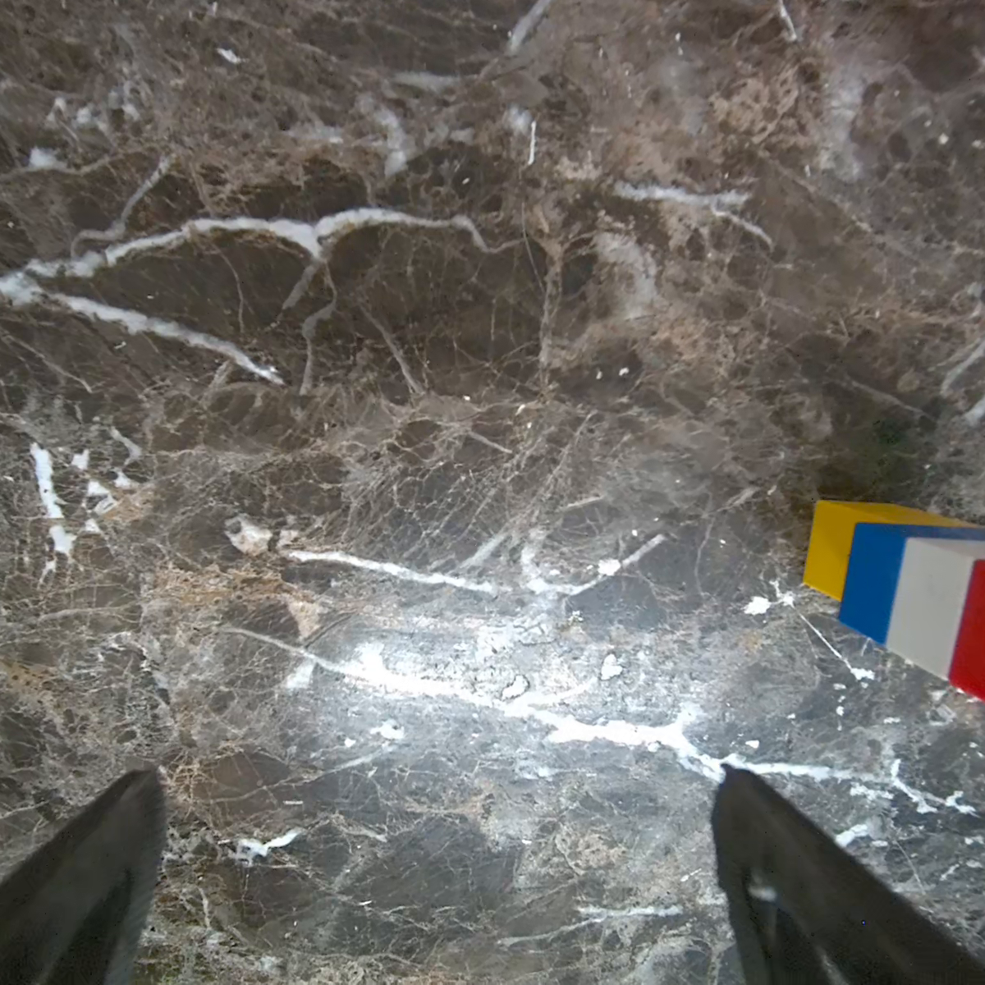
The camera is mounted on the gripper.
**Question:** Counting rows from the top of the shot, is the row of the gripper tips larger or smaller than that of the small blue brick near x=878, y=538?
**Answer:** larger

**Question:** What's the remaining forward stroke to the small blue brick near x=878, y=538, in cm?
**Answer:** 8.2

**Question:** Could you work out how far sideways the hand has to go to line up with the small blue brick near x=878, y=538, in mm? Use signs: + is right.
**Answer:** 135

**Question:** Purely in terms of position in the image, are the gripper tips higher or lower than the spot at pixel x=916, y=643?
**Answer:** lower

